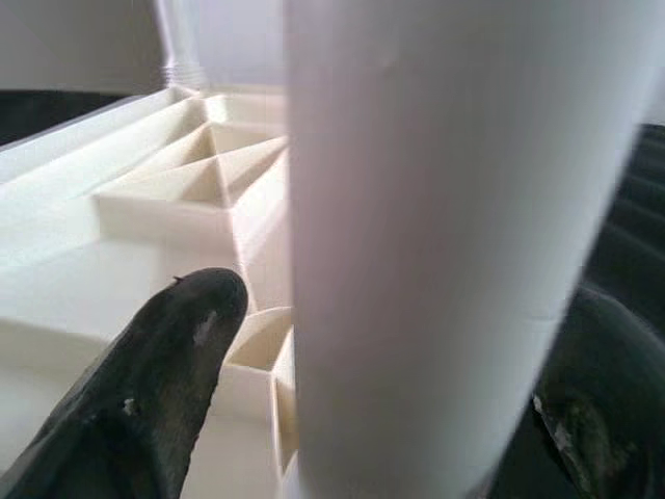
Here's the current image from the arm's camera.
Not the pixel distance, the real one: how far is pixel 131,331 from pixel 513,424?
2.7 inches.
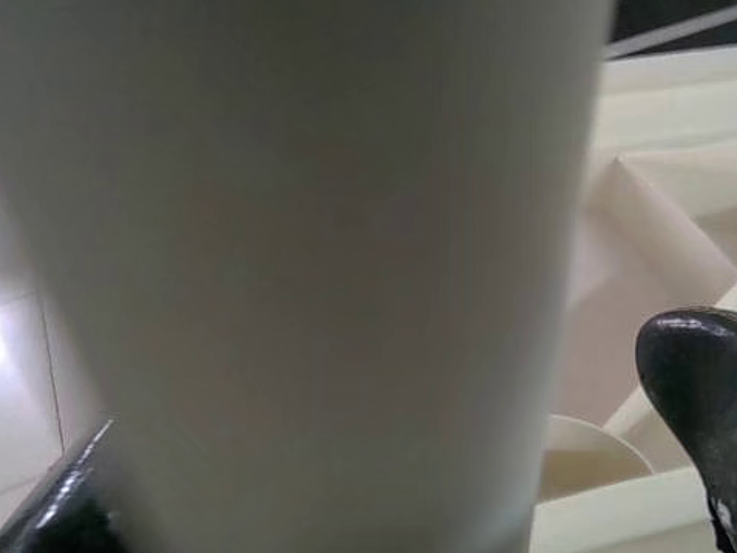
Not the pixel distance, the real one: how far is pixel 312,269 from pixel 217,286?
0.3 inches.
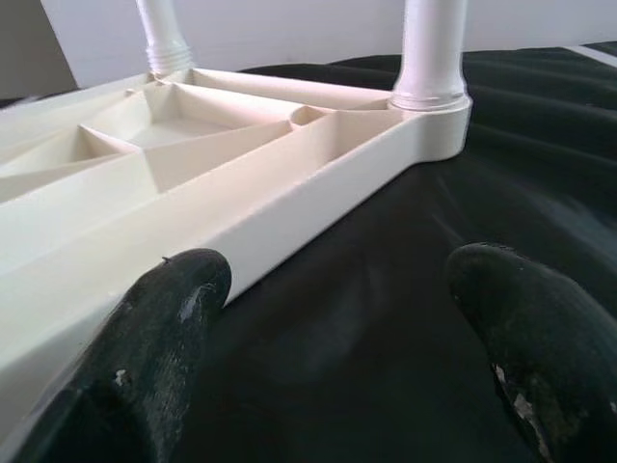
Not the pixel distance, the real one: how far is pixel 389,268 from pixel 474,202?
2.9 inches.
